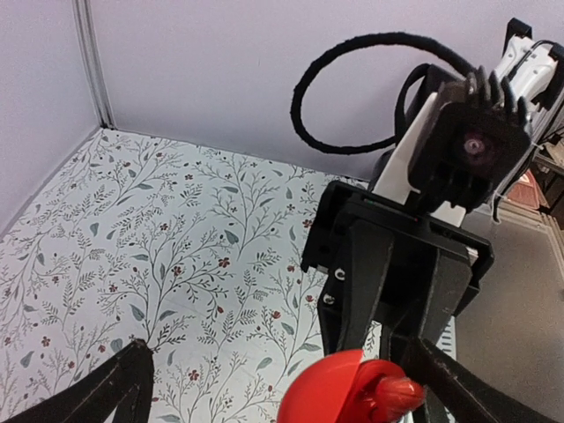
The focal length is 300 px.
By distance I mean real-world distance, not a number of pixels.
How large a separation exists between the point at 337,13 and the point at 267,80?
0.637 ft

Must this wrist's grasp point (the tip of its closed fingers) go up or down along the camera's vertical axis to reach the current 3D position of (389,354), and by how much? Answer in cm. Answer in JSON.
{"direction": "down", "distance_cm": 2.2}

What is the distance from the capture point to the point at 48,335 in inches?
12.94

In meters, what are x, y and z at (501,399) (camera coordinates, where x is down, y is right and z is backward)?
(0.048, 0.055, -0.050)

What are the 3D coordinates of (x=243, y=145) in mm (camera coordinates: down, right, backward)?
(-145, -84, -694)

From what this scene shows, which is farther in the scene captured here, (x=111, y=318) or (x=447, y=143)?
(x=111, y=318)

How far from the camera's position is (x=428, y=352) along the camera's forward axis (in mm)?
79

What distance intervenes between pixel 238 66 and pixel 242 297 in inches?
17.08

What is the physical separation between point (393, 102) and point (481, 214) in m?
0.338

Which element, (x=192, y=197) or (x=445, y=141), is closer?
(x=445, y=141)

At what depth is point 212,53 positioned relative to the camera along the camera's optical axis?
54.2 centimetres

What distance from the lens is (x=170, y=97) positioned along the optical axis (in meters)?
0.636

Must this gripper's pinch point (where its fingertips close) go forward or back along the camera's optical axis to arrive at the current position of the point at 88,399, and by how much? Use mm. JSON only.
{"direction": "back", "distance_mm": 39}

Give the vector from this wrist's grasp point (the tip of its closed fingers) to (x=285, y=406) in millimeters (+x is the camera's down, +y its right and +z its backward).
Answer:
(8, 2, 17)

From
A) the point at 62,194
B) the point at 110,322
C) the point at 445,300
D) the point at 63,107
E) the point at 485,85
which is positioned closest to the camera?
the point at 485,85

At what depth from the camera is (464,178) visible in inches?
3.89

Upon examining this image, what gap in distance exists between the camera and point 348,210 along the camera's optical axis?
0.138 metres

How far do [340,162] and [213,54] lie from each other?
0.361 meters

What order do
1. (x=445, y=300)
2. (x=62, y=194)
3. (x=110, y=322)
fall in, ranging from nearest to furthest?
(x=445, y=300) → (x=110, y=322) → (x=62, y=194)

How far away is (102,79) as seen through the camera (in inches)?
24.59

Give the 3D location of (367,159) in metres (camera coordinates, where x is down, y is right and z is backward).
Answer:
(-0.104, 0.194, -0.635)

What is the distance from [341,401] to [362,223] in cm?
7.8

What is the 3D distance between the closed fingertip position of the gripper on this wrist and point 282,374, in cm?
30.6

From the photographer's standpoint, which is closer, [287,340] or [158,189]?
[287,340]

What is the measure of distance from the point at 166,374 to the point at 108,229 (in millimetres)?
273

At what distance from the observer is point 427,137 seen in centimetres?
9.4

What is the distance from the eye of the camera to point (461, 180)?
0.330ft
